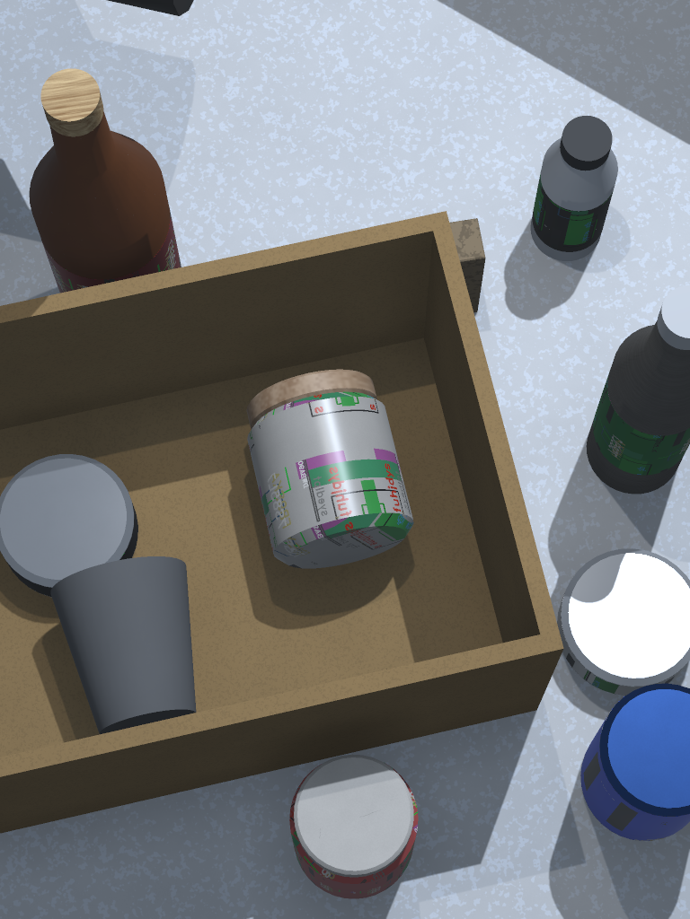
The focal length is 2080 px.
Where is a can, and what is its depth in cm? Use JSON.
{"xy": [65, 520], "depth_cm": 126.1}
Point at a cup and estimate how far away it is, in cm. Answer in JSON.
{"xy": [130, 639], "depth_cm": 119.6}
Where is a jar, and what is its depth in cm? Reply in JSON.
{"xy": [327, 469], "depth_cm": 121.6}
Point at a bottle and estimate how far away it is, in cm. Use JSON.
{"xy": [574, 190], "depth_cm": 126.0}
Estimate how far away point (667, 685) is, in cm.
115.8
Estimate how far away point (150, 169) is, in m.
1.154
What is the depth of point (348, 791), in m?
1.144
